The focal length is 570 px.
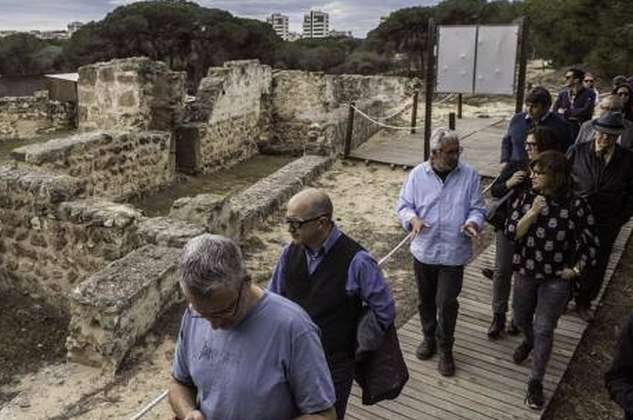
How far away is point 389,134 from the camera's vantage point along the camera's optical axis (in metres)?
12.9

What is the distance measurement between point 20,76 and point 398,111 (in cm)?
1381

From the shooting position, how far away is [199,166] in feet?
36.5

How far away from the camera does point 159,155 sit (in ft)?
32.4

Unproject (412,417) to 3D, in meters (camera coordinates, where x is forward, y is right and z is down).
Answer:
(3.64, 0.56, 1.25)

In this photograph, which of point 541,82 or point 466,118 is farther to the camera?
point 541,82

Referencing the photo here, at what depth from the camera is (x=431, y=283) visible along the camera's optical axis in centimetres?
397

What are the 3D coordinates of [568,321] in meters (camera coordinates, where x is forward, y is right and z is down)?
(4.85, 1.96, 0.87)

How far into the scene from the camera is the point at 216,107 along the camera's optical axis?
38.1ft

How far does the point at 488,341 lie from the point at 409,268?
166cm

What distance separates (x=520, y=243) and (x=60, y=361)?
363cm

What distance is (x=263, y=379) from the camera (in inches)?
73.6

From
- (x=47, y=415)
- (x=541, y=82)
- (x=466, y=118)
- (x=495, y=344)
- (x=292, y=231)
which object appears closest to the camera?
(x=292, y=231)

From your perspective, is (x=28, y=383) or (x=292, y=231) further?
(x=28, y=383)

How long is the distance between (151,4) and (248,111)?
20.5 metres

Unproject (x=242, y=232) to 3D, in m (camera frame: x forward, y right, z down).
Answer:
(6.68, -0.89, 0.26)

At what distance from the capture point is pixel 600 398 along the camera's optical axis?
4026 mm

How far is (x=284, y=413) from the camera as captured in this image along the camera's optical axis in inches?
75.7

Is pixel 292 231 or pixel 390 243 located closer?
pixel 292 231

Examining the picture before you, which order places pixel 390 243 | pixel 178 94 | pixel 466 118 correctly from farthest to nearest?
pixel 466 118
pixel 178 94
pixel 390 243

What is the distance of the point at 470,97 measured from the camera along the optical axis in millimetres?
21717

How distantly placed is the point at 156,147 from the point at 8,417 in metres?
6.53

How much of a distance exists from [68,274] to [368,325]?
155 inches
